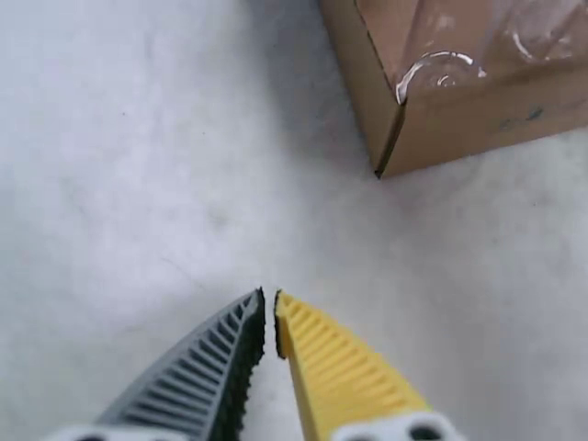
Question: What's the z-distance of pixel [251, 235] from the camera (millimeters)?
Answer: Around 175 millimeters.

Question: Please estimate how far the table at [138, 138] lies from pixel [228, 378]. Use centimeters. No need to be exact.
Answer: Somewhere around 13 centimeters.

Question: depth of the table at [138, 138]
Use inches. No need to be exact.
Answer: Somewhere near 7 inches.

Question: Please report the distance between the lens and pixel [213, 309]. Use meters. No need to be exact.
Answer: Pixel [213, 309] sits about 0.17 meters away.

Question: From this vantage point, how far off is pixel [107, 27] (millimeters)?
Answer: 204 millimeters from the camera.

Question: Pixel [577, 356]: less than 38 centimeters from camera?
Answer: Yes.

